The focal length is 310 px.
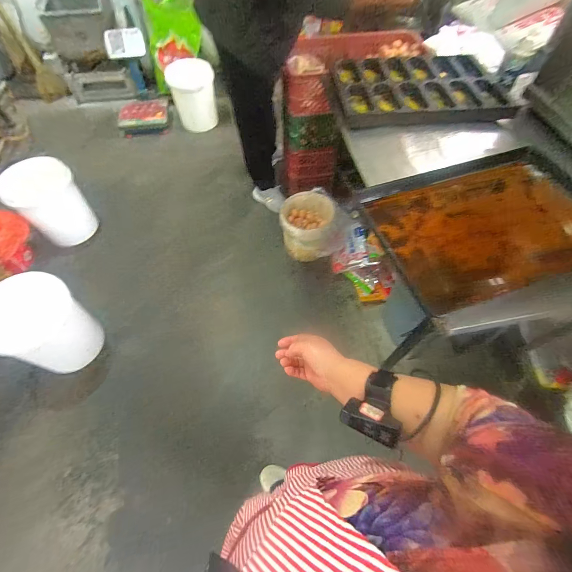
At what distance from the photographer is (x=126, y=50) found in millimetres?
2106

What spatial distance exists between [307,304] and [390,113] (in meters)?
0.88

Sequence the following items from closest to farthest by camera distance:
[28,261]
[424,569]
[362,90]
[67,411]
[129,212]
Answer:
[424,569], [362,90], [67,411], [28,261], [129,212]

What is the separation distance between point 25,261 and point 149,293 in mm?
662

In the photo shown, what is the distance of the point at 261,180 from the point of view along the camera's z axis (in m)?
1.79

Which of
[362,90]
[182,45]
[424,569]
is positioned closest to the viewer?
[424,569]

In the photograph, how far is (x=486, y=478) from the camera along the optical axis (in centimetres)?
19.3

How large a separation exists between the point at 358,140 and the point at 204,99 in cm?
161.5

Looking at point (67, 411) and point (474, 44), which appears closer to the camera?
point (67, 411)

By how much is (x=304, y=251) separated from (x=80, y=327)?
41.77 inches

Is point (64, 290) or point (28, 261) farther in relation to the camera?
point (28, 261)

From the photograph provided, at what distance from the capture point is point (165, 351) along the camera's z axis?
1.37 metres

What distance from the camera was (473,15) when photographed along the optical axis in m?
2.00

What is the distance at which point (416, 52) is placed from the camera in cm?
143.1

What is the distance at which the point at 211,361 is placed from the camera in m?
1.34

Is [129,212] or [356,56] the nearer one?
[356,56]

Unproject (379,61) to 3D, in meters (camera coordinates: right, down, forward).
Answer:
(0.367, -0.881, 1.212)

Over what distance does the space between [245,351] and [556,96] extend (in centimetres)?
150.9

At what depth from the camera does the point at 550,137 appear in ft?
3.85

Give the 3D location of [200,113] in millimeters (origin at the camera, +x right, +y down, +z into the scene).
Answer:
(-613, -1232, 2207)

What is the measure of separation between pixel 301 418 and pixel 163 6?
249.7 cm

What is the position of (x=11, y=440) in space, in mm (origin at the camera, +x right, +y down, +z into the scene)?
(-1090, 613, 1227)

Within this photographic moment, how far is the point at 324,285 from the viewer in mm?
1574
